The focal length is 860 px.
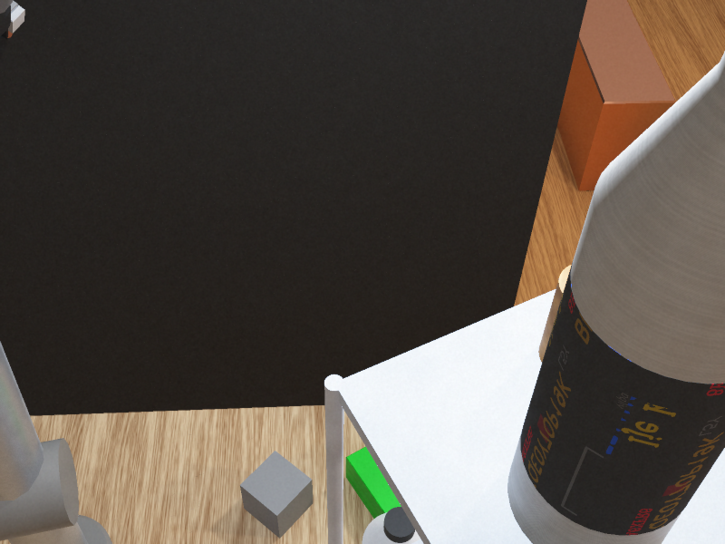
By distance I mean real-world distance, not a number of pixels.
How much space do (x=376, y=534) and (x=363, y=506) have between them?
0.164m

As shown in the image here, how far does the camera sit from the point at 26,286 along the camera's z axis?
134.6cm

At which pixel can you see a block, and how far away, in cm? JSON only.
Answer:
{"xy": [277, 493], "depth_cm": 93.0}

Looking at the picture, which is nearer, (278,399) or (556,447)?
(556,447)

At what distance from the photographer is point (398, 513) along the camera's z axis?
2.636 feet

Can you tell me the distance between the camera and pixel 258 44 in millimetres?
1042

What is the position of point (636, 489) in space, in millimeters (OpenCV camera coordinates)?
(104, 82, 323)

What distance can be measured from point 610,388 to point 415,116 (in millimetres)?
882

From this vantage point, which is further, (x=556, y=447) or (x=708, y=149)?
(x=556, y=447)

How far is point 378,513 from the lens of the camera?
0.948 m

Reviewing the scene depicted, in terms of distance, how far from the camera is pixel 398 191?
1.238 metres

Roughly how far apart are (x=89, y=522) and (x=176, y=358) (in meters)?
0.595

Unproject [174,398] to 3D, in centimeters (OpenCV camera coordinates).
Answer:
(-35.2, 23.6, 160.0)

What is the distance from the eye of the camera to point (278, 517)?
91.8 centimetres

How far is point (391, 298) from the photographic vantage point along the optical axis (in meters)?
1.418

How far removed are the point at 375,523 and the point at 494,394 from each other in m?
0.436

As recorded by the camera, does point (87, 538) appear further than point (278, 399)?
No

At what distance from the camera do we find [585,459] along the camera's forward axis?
32.3cm
